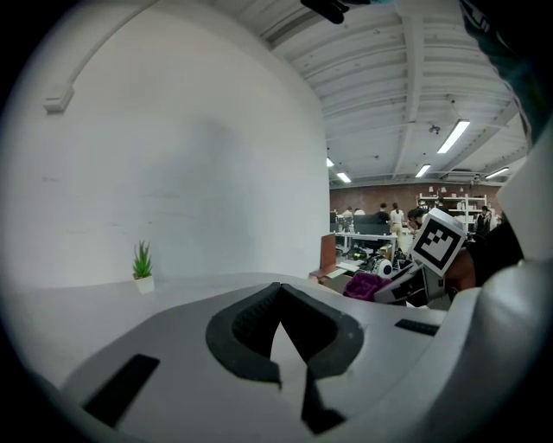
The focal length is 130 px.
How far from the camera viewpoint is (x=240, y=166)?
0.563 meters

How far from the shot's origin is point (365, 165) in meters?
3.476

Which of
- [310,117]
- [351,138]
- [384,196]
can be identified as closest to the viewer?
[310,117]

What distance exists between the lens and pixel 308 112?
1.104m

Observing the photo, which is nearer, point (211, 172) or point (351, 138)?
point (211, 172)

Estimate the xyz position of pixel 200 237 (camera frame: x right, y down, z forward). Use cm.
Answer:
(-28.5, 7.0, 43.9)

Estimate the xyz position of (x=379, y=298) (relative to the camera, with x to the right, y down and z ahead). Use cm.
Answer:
(18.4, 14.4, 17.8)

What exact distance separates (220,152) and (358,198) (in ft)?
17.363

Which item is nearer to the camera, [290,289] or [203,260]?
[290,289]

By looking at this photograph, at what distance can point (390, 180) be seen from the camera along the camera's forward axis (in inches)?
152.47

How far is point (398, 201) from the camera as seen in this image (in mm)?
3765

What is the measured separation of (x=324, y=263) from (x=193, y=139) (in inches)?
55.95

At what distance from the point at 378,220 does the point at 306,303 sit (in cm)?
332.5

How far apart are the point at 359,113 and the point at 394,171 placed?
127.45 inches

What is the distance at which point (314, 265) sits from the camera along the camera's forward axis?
116.7 cm

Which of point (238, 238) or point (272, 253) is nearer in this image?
point (238, 238)

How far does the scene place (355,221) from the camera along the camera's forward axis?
2.820 m

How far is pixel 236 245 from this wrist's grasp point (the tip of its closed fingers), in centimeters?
49.0

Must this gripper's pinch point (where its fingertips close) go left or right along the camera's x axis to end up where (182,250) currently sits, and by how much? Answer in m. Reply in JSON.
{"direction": "left", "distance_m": 0.338}

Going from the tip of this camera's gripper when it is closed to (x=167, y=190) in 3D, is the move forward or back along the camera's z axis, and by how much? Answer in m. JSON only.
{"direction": "forward", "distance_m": 0.237}

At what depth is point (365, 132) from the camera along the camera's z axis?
78.74 inches

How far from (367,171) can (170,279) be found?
5.366 meters

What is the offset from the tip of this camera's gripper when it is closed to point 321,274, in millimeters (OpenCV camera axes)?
(369, 428, 927)

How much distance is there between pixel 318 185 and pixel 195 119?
3.565ft

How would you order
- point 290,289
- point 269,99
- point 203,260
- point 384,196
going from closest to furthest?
point 290,289 < point 203,260 < point 269,99 < point 384,196

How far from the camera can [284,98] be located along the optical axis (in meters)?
0.806

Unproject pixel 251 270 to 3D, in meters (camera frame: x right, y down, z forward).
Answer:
(-0.130, 0.259, 0.619)
